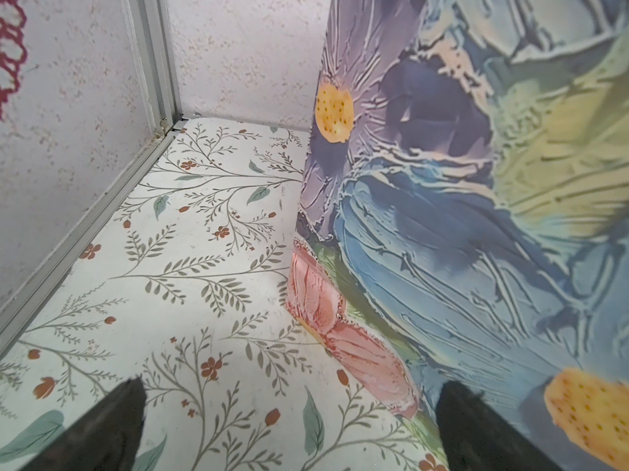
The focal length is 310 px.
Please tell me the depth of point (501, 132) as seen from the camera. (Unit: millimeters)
91 millimeters
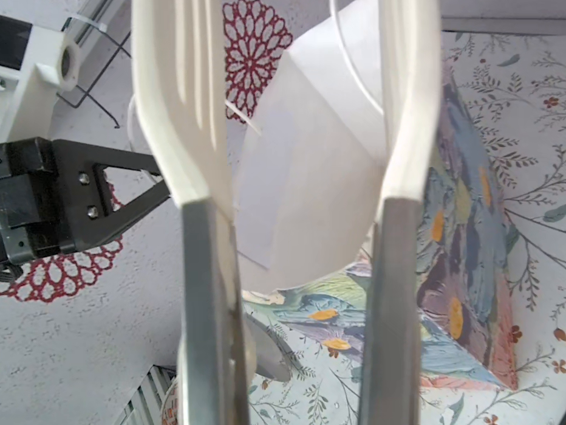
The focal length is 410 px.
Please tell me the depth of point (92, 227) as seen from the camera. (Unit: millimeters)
269 millimeters
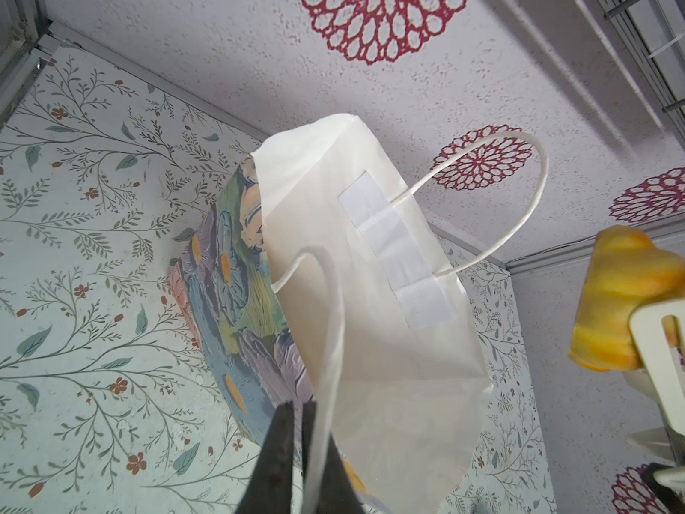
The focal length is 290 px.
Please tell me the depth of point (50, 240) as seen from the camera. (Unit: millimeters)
271 millimeters
